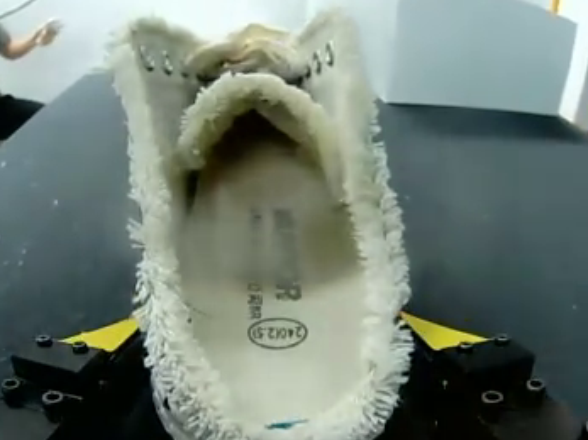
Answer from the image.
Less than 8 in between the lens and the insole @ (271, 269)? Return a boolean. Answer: true
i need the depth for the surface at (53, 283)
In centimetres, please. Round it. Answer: 13 cm
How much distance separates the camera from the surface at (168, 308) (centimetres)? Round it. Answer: 8 cm
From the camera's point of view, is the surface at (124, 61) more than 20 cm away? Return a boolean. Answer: false
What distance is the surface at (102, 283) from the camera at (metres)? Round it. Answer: 0.14 m
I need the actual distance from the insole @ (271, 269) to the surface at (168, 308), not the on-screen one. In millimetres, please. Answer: 52 mm
